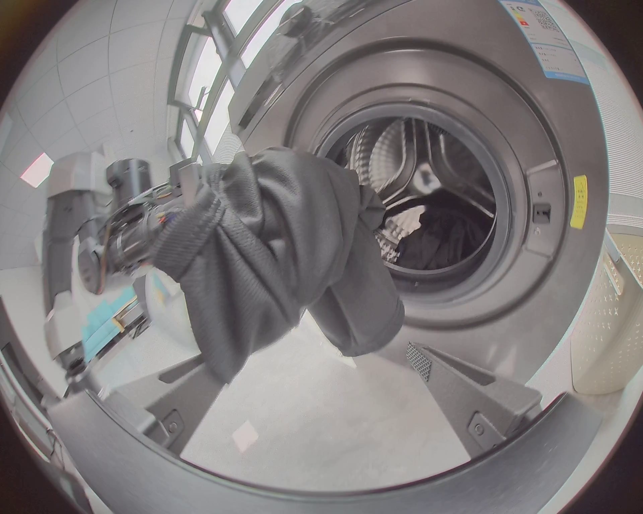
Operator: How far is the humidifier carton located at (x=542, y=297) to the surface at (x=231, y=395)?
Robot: I can't tell, because I don't see any humidifier carton.
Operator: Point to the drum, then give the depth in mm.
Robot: (x=441, y=240), 326 mm
